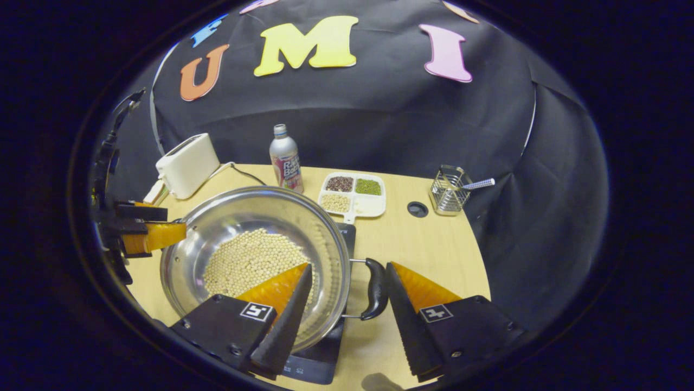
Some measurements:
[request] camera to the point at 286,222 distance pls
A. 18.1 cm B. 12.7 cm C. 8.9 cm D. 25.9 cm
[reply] D
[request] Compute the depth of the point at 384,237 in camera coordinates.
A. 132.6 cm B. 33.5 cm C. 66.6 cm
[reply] B
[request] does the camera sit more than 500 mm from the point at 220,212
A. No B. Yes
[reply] A
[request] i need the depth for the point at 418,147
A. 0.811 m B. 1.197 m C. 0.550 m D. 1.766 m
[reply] C
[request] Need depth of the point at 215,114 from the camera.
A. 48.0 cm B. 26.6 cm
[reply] A
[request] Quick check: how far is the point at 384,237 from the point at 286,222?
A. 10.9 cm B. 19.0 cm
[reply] B
